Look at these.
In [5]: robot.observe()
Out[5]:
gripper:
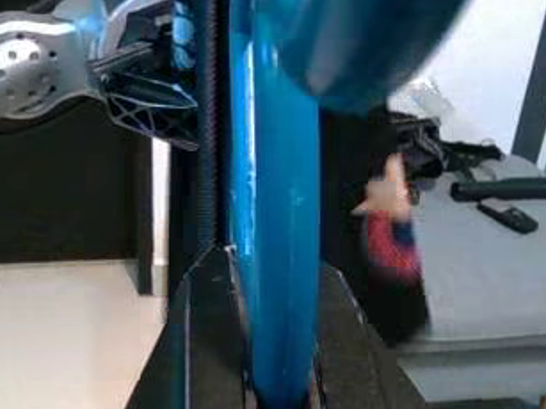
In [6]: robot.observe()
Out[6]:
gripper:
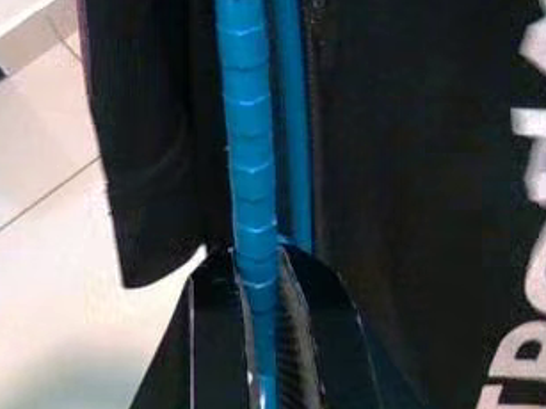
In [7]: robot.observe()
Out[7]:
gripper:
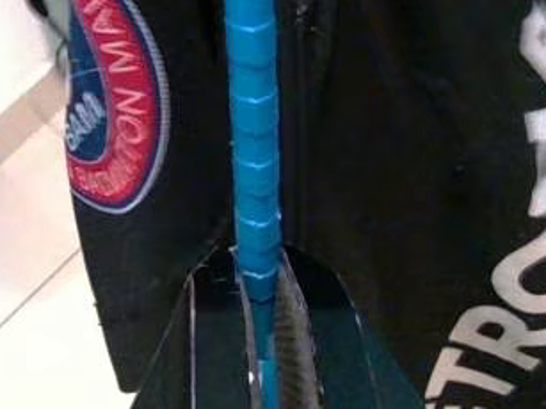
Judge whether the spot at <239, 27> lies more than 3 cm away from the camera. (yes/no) yes
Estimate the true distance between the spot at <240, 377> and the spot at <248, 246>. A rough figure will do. 2 cm
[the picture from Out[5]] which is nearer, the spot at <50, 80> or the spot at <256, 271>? the spot at <256, 271>
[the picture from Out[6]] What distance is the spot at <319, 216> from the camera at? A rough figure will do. 13 cm
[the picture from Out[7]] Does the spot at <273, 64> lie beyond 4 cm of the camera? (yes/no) yes
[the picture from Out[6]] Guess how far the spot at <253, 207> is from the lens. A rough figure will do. 10 cm
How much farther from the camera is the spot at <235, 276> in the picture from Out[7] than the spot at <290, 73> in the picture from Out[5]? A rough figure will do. 2 cm
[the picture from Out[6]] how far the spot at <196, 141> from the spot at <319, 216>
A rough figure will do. 3 cm
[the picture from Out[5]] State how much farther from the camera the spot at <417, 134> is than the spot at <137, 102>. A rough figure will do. 97 cm
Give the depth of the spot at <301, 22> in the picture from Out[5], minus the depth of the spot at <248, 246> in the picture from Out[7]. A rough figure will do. -3 cm
